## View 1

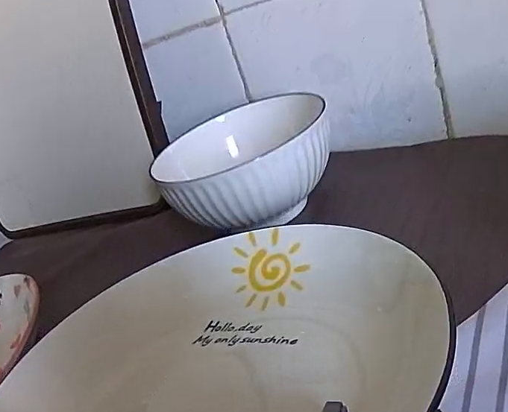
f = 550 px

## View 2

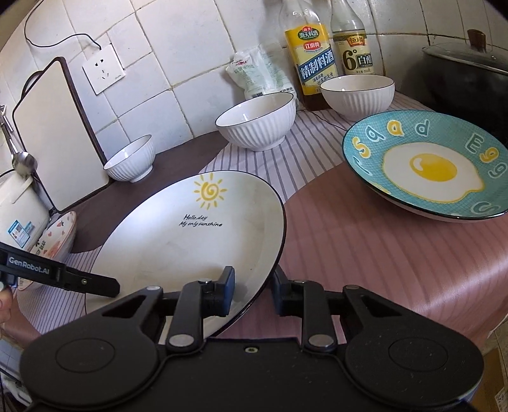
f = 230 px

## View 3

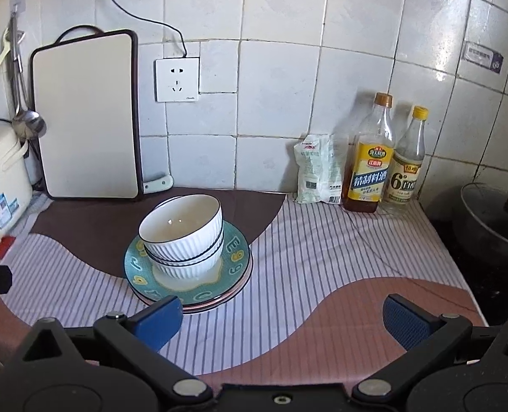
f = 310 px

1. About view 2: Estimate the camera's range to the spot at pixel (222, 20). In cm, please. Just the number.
32.4
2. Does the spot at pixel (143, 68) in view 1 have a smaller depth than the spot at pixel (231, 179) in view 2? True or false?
False.
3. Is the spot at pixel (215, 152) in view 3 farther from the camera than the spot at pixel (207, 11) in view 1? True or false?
True.
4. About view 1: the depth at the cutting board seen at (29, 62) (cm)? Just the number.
45.1
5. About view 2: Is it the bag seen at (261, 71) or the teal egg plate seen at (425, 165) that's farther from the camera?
bag
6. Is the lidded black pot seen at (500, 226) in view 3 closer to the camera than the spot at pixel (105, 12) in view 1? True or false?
False.
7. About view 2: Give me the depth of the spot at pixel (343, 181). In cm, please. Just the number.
21.9
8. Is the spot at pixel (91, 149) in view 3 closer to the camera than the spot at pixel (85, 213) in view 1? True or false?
False.
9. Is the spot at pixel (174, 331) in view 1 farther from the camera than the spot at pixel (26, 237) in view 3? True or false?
False.
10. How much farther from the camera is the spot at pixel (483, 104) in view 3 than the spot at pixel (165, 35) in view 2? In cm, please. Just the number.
19.1
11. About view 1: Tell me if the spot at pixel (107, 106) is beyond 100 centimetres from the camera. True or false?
False.
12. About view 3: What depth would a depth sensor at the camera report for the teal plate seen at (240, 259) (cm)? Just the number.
47.9
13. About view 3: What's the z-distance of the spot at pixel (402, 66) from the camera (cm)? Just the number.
51.1
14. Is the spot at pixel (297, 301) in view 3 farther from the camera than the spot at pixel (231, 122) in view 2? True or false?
True.
